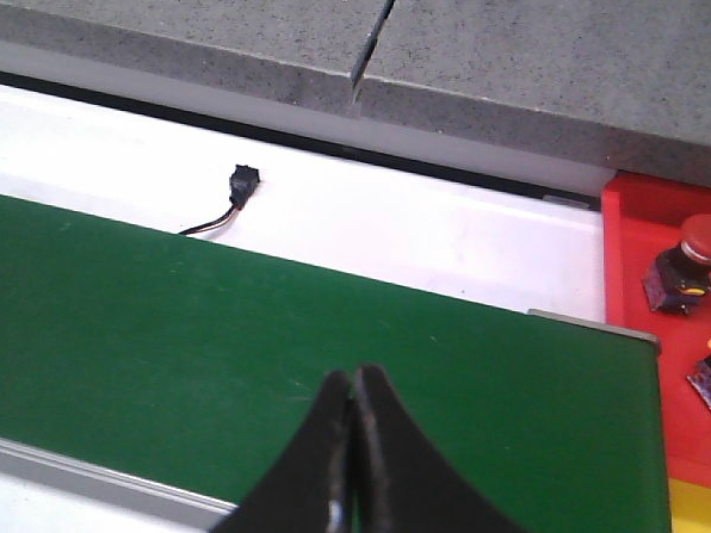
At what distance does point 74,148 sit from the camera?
524 mm

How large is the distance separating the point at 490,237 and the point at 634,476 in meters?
0.226

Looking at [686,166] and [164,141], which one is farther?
[164,141]

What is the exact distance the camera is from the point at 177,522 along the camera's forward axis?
0.340m

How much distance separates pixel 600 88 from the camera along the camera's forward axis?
460 mm

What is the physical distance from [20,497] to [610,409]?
337mm

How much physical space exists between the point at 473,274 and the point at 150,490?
27.7cm

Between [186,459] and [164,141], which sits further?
[164,141]

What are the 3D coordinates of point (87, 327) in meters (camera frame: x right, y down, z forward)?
(-0.152, 0.035, 0.335)

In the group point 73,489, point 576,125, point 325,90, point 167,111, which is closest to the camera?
point 73,489

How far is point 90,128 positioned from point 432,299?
1.235ft

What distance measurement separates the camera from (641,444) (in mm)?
313

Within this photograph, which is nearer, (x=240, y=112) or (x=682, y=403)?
(x=682, y=403)

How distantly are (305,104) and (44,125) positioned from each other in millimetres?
251

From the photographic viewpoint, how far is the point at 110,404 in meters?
0.308

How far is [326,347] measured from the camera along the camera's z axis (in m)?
0.336

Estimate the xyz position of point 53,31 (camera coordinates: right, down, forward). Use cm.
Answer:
(-25.8, -20.1, 49.9)

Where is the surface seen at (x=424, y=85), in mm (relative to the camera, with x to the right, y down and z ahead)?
(53, -140, 452)

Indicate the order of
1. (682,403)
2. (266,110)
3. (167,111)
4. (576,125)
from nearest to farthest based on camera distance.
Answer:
(682,403) < (576,125) < (266,110) < (167,111)

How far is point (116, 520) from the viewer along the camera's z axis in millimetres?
340

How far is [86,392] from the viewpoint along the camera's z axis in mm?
311

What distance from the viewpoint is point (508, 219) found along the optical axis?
499 millimetres

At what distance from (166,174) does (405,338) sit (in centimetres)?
28.4
